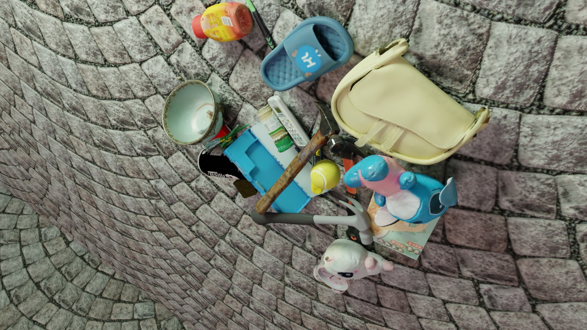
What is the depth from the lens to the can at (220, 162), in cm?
111.2
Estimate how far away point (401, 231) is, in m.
0.89
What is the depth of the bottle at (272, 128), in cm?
95.9
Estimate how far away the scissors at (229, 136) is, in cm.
104.0
